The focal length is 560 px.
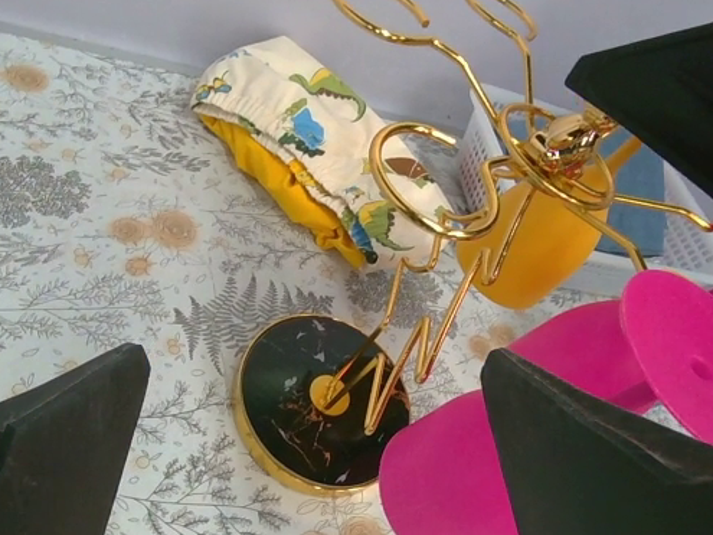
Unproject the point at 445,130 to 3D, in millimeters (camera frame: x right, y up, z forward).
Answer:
(128, 197, 826)

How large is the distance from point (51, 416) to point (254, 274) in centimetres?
42.7

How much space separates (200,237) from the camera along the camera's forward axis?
51.6cm

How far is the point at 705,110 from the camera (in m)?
0.20

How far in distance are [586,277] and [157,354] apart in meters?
0.51

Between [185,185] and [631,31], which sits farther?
[631,31]

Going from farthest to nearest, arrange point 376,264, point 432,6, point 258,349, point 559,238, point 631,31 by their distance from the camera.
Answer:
point 631,31, point 432,6, point 376,264, point 258,349, point 559,238

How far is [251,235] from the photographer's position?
21.46 inches

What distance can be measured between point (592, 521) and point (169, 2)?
664mm

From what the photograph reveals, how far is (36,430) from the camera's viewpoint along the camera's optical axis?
8.9 centimetres

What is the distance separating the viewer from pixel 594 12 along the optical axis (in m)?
0.74

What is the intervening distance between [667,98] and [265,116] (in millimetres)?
432

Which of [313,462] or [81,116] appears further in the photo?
[81,116]

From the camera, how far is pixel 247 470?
40.9cm

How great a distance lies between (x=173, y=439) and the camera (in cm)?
39.8

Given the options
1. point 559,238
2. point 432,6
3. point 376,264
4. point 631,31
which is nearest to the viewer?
point 559,238

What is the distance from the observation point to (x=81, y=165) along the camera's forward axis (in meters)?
0.50

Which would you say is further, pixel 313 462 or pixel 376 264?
pixel 376 264

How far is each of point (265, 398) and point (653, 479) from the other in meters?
0.38

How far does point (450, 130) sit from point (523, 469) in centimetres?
75.5

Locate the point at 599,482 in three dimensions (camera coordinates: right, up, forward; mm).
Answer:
(39, -34, 90)

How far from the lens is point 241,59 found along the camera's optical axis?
23.98 inches

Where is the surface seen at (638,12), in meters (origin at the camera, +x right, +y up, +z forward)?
(0.366, 0.332, 0.758)
